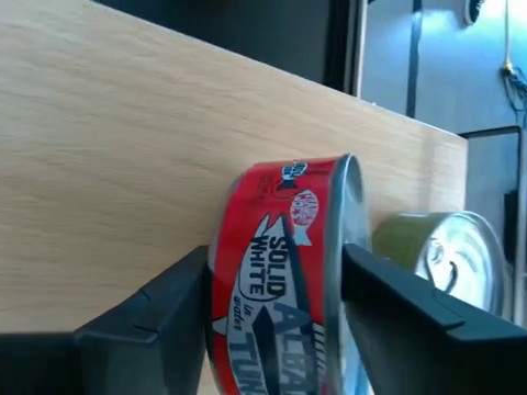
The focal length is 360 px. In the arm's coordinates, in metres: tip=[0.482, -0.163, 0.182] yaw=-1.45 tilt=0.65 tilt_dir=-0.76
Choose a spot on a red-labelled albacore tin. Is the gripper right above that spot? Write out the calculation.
Red-labelled albacore tin: at (287, 274)
Where the gripper would land: (221, 246)
Offset right in the image ~ -0.016 m (measured parallel to the ground, though from here the point appears right of the landing spot)
Offset up in the image ~ 0.000 m
Image right, in the arm's axes = (cos(yaw), sin(yaw)) = (cos(-1.45), sin(-1.45)) = (0.121, -0.993)
Image up, in the arm's axes = (-sin(yaw), cos(yaw)) = (0.993, 0.121)
Move = offset right * image right + offset up * image up = -0.016 * (0.121, -0.993) + 0.000 * (0.993, 0.121) = (-0.002, 0.016) m
New position = tip + move = (0.482, -0.163) + (-0.002, 0.016) = (0.480, -0.147) m
Length of the move = sqrt((-0.002)**2 + 0.016**2) = 0.016 m
Lined up (within 0.02 m)? 0.016 < 0.02, so yes
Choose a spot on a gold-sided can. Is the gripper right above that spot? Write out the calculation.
Gold-sided can: at (438, 258)
Where the gripper would land: (221, 246)
Offset right in the image ~ 0.101 m
Offset up in the image ~ -0.008 m
Image right, in the arm's axes = (cos(yaw), sin(yaw)) = (cos(-1.45), sin(-1.45)) = (0.121, -0.993)
Image up, in the arm's axes = (-sin(yaw), cos(yaw)) = (0.993, 0.121)
Move = offset right * image right + offset up * image up = 0.101 * (0.121, -0.993) + (-0.008) * (0.993, 0.121) = (0.004, -0.101) m
New position = tip + move = (0.482, -0.163) + (0.004, -0.101) = (0.486, -0.264) m
Length of the move = sqrt(0.004**2 + (-0.101)**2) = 0.101 m
Lined up (within 0.02 m)? 0.101 >= 0.02, so no
